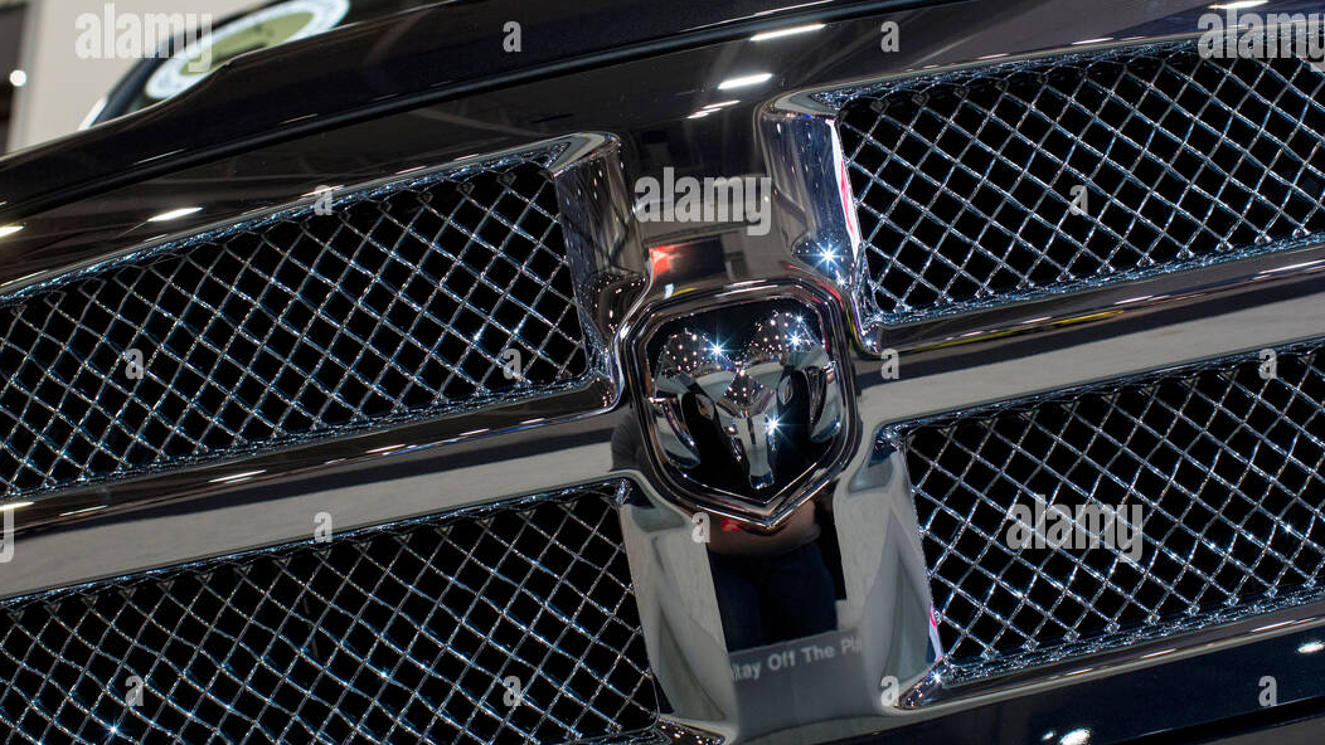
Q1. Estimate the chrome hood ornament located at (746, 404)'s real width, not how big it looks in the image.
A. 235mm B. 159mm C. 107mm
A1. B. 159mm

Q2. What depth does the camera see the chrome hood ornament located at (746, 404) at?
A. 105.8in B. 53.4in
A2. B. 53.4in

